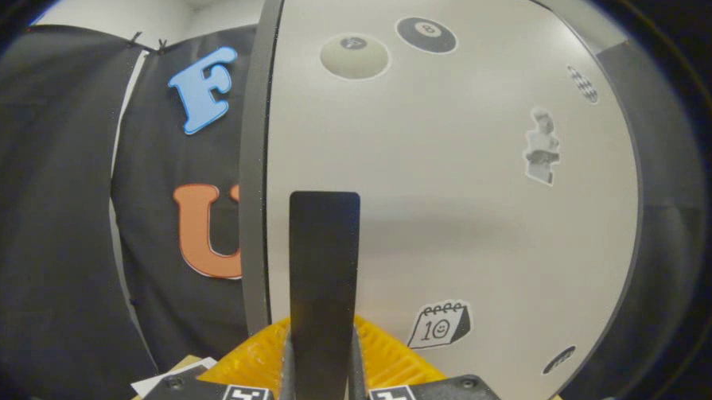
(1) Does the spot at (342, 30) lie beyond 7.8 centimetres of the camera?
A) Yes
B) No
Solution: A
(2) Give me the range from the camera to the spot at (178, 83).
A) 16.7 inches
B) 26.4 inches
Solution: B
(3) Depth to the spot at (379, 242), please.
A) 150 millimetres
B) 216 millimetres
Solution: A
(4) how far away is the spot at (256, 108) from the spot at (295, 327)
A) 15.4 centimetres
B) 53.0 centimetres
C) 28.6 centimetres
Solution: A
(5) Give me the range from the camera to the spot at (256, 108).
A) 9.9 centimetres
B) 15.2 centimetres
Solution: B
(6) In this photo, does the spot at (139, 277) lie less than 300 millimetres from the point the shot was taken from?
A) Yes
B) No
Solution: B
